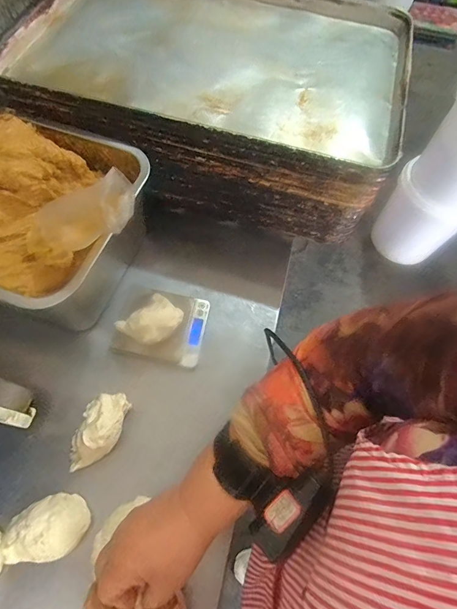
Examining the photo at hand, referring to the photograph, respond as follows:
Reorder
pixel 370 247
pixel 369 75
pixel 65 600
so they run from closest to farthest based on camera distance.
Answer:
1. pixel 65 600
2. pixel 369 75
3. pixel 370 247

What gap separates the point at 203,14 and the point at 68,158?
37.7 cm

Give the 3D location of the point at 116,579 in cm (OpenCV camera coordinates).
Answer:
(-9.4, 22.9, 31.2)

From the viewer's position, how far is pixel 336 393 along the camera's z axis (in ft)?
0.92

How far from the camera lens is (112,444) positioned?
44.5 cm

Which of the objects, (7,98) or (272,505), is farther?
(7,98)

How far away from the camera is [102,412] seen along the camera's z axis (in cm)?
43.9

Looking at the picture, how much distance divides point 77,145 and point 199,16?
0.33 meters

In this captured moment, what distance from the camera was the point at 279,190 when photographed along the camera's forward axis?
519mm

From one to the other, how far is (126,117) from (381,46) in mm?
464

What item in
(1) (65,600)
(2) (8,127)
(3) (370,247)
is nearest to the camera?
(1) (65,600)

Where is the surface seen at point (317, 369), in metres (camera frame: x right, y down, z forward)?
(0.071, 0.052, 0.292)

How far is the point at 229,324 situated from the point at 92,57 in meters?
0.47

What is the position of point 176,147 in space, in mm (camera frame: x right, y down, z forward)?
(-75, -224, 499)

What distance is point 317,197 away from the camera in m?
0.51

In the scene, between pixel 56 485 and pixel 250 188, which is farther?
pixel 250 188

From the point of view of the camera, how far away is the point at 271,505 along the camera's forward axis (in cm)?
29.8

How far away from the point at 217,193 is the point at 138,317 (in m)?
0.24

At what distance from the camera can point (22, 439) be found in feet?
1.52

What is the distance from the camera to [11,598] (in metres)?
0.40

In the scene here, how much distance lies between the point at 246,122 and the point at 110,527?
534mm

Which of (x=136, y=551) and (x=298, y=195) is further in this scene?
(x=298, y=195)

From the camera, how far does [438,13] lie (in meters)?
2.08
